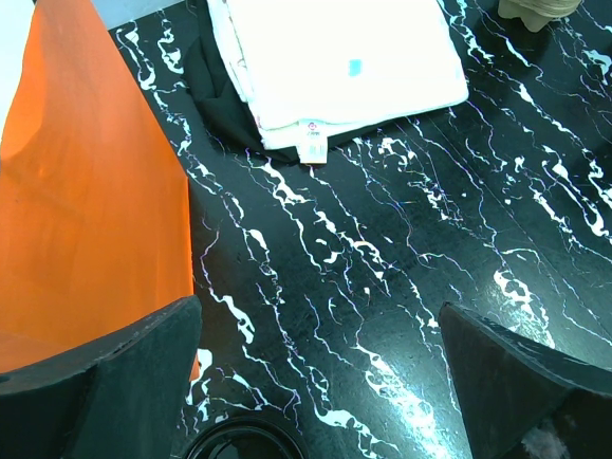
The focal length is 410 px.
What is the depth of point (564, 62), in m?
0.523
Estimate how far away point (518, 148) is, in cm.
47.5
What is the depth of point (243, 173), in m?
0.446
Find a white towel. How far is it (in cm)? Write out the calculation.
Pixel: (346, 63)
Edges: (231, 78), (445, 23)
Span in pixels = √((445 − 231)² + (78 − 23)²) = 221 px
Actual span ≈ 25.7 cm
Depth = focal length × actual span / span in pixels = 410 × 25.7 / 221 = 47.7 cm
